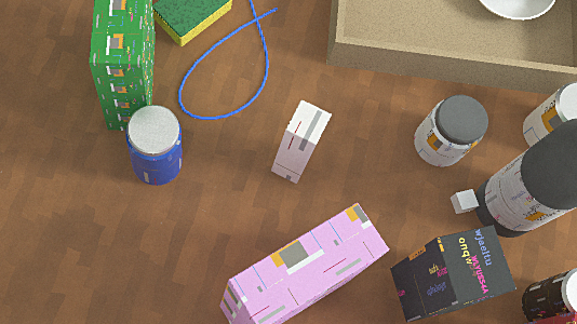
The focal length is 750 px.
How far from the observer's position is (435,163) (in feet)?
3.558

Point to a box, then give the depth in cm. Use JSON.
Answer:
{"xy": [122, 36], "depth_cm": 85.4}

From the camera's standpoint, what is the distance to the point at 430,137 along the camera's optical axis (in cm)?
103.8

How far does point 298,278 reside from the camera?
799 millimetres

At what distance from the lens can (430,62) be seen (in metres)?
1.090

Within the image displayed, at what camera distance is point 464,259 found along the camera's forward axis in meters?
0.852

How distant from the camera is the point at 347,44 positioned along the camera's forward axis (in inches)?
41.77

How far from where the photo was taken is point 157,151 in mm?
907

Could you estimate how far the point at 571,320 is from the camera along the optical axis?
871mm

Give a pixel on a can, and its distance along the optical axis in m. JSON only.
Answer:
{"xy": [565, 109], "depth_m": 1.028}

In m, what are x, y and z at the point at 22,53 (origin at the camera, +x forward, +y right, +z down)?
(1.070, -0.391, -0.159)
